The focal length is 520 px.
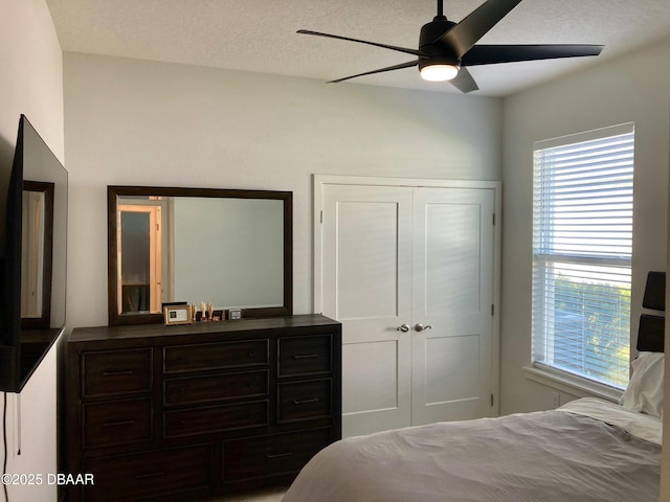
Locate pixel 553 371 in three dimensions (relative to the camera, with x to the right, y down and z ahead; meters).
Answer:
(1.59, 0.88, 3.83)

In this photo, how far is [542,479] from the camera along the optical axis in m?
1.97

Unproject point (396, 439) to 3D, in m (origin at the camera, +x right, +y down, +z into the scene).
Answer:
(0.27, 0.84, 2.33)

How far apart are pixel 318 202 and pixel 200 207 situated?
83 centimetres

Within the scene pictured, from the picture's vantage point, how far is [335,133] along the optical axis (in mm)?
3818

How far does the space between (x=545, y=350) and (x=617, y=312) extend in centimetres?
74

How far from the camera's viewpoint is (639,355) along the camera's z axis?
3059mm

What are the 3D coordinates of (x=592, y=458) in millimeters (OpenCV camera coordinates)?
(1060, 857, 2164)

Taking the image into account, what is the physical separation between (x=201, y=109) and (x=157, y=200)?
0.67m

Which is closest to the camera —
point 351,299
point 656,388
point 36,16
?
point 36,16

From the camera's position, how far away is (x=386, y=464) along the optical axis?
2078mm

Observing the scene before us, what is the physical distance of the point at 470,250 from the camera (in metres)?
4.25

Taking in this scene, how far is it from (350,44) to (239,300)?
178 cm

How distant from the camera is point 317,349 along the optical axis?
333cm

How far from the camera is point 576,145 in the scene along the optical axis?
364cm

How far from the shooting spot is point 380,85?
3906mm

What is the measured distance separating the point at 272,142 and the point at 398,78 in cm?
101

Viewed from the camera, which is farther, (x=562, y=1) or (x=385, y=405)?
(x=385, y=405)

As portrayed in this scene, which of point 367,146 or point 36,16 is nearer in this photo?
point 36,16

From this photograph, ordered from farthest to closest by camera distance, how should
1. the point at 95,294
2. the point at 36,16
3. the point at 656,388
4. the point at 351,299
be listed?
the point at 351,299, the point at 95,294, the point at 656,388, the point at 36,16

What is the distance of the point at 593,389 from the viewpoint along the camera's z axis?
345cm

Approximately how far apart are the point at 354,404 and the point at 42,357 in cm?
268
